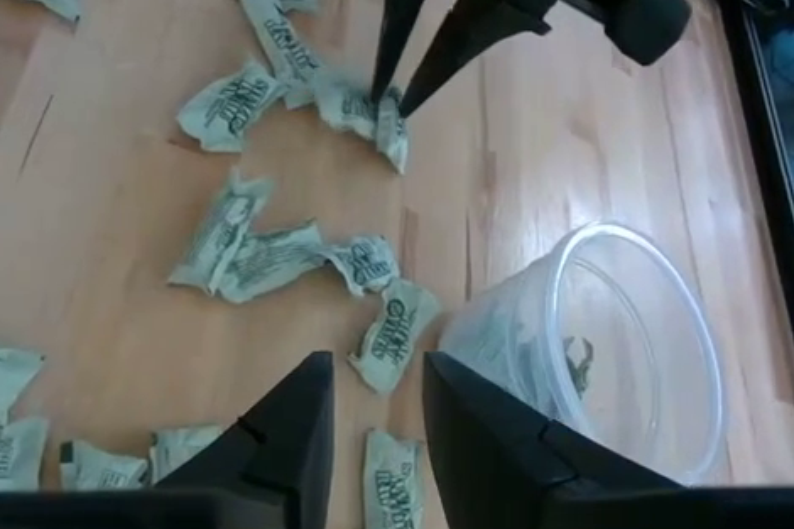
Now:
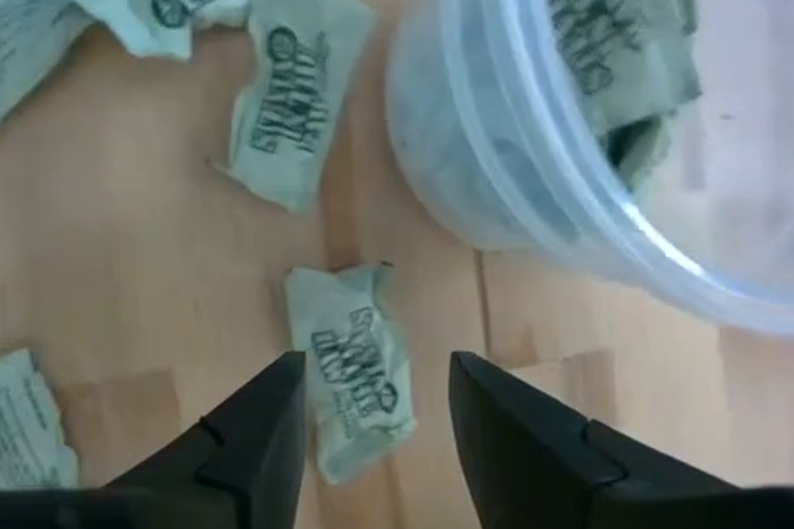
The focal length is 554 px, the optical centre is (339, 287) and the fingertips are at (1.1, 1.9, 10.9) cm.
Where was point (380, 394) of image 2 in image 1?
[406, 524]
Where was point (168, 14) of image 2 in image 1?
[358, 278]
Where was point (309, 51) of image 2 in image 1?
[407, 315]
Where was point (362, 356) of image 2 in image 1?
[399, 495]
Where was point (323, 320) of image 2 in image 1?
[385, 463]
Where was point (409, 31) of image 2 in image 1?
[463, 322]
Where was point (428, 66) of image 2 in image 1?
[464, 343]
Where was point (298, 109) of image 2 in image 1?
[396, 342]
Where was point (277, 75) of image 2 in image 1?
[389, 322]
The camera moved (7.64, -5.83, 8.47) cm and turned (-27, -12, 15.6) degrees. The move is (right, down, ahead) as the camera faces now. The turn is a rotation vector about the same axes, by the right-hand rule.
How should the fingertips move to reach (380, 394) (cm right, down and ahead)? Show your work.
Match in image 1: (406, 524)
Lens distortion: small
Corrected for the turn = (406, 524) rotated by (27, 12, -15.6) degrees = (546, 215)
Shift in y = 215 - 394 = -179 px
Pixels from centre = 215 - 287 = -72 px
Depth = (focal length * move down - pixels from centre * move ahead) / shift = (554 * (-5.83) - (-72) * 8.47) / (-179) = (-3229.82 - (-609.84)) / (-179) = -2619.98 / (-179) = 14.6 cm
Right of the camera = (x - centre x) * depth / focal length = (380 - 339) * 14.6 / 554 = 1.1 cm
Down from the camera = (y - centre y) * depth / focal length = (394 - 287) * 14.6 / 554 = 2.8 cm
Offset = (right, down, depth) - fingertips = (1.1, 2.8, 14.6) - (1.1, 1.9, 10.9) = (0.0, 0.9, 3.7) cm
If I closed now, would that point be between the fingertips? no
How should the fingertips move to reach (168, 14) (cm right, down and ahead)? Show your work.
Match in image 1: (358, 278)
Lens distortion: small
Corrected for the turn = (358, 278) rotated by (27, 12, -15.6) degrees = (444, -33)
Shift in x = 444 - 168 = 276 px
Pixels from centre = 444 - 339 = 105 px
Depth = (focal length * move right - pixels from centre * move ahead) / shift = (554 * 7.64 - 105 * 8.47) / 276 = (4232.56 - 889.35) / 276 = 3343.21 / 276 = 12.1 cm
Right of the camera = (x - centre x) * depth / focal length = (168 - 339) * 12.1 / 554 = -3.7 cm
Down from the camera = (y - centre y) * depth / focal length = (14 - 287) * 12.1 / 554 = -6.0 cm
Offset = (right, down, depth) - fingertips = (-3.7, -6.0, 12.1) - (1.1, 1.9, 10.9) = (-4.8, -7.9, 1.2) cm
If I closed now, would that point be between the fingertips? no
